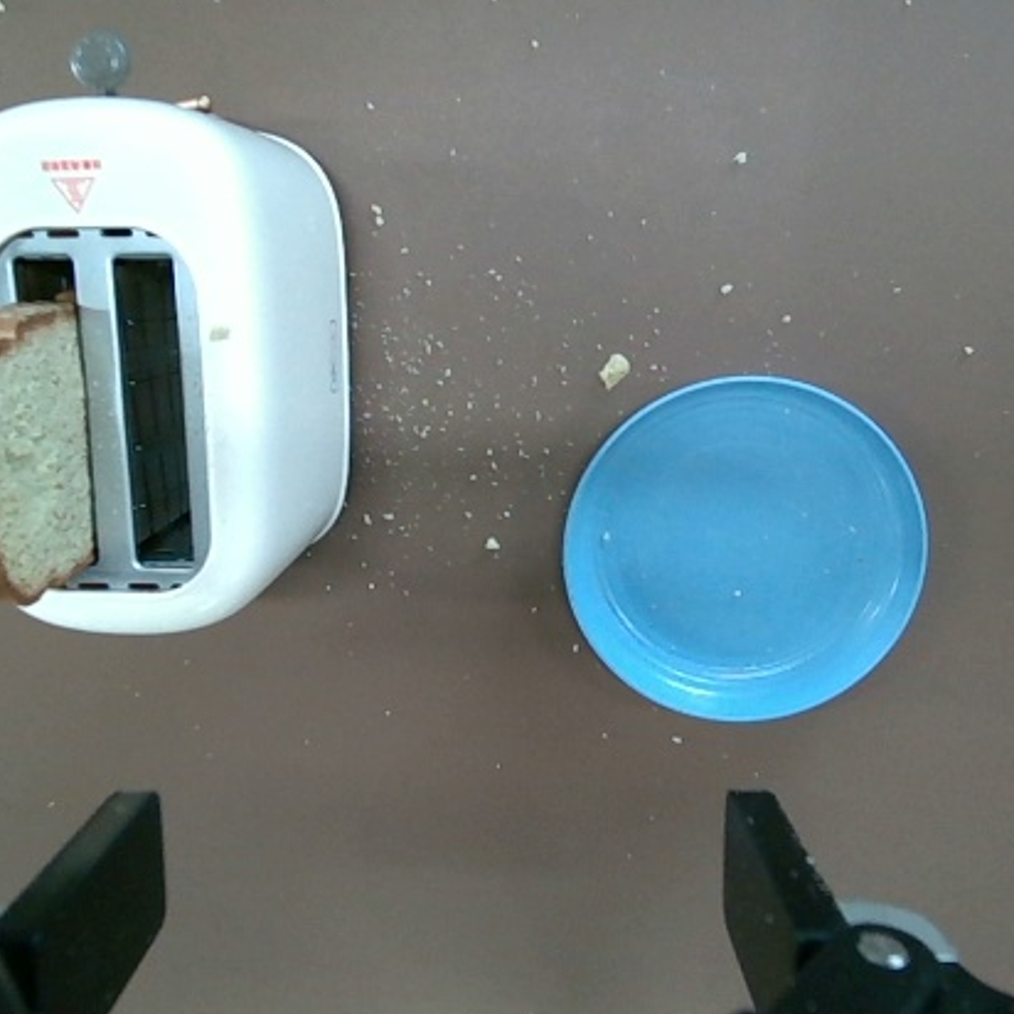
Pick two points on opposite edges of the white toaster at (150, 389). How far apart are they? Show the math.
True span ≈ 21.4 cm
Edges: (137, 99), (161, 630)
Span in the image = √((161 − 137)² + (630 − 99)²) = 532 px
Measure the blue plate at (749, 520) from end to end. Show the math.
True span ≈ 19.7 cm
Edges: (564, 548), (926, 548)
Span in the image = 926 − 564 = 362 px
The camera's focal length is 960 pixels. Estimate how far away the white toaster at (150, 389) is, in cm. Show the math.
Depth = focal length × true span / span in the image = 960 × 21.4 / 532 = 38.6 cm
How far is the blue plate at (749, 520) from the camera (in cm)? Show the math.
Depth = focal length × true span / span in the image = 960 × 19.7 / 362 = 52.2 cm
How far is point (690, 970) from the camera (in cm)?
60.3
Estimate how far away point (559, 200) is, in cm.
51.7
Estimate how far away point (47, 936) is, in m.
0.11
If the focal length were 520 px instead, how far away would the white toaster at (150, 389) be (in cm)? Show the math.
Depth = focal length × true span / span in the image = 520 × 21.4 / 532 = 20.9 cm
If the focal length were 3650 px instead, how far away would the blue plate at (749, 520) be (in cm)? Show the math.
Depth = focal length × true span / span in the image = 3650 × 19.7 / 362 = 198.6 cm
